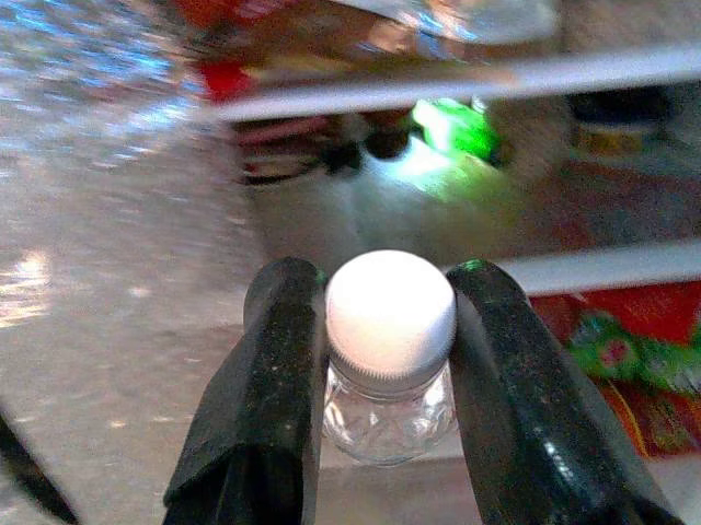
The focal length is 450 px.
Question: Depth estimate for the white screw cap at (x=389, y=361), please. Use a full sentence.
Answer: The distance from the camera to the white screw cap at (x=389, y=361) is 3.1 inches.

Question: What's the distance to the spot at pixel (x=248, y=253) from the camera position? Use a full sentence.
Answer: The distance from the camera to the spot at pixel (x=248, y=253) is 9.0 inches.

Question: Please compute the straight-line distance between the white screw cap at (x=389, y=361) and the spot at pixel (x=248, y=253). Use a full sentence.
Answer: distance from the white screw cap at (x=389, y=361) to the spot at pixel (x=248, y=253) is roughly 6.3 inches

